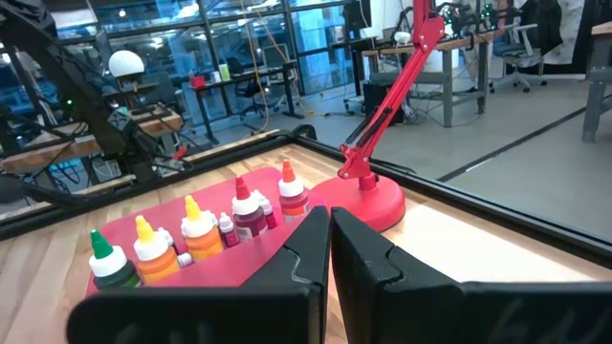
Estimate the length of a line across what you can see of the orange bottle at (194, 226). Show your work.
Real size: about 3.3 cm
Opposite edges: (183, 230), (213, 222)
Size in pixels = sqrt((213 - 183)^2 + (230 - 222)^2) = 31 px
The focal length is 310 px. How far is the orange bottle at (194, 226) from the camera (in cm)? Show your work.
Distance = focal length * real size / size in pixels = 310 * 3.3 / 31 = 33.0 cm
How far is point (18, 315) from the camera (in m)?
0.380
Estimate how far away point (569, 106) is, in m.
3.008
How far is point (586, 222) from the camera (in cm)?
148.7
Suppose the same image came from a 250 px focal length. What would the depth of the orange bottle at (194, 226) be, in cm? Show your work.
Distance = focal length * real size / size in pixels = 250 * 3.3 / 31 = 26.6 cm
